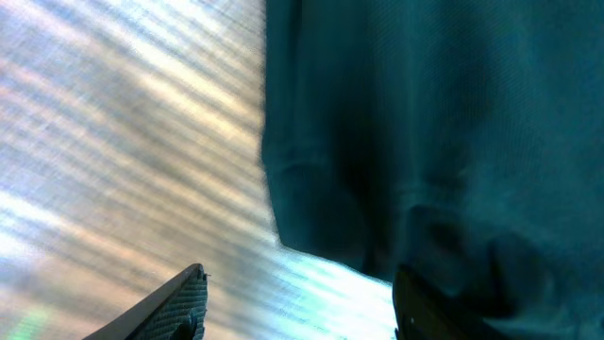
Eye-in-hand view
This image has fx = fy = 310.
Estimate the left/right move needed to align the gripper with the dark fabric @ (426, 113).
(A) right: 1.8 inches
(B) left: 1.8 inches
A

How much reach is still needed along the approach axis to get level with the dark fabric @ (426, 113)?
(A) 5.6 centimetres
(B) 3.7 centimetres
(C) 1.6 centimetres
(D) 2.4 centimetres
B

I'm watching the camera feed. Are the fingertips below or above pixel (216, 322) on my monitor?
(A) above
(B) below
A

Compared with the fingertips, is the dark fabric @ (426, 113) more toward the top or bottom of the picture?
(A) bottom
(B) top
B

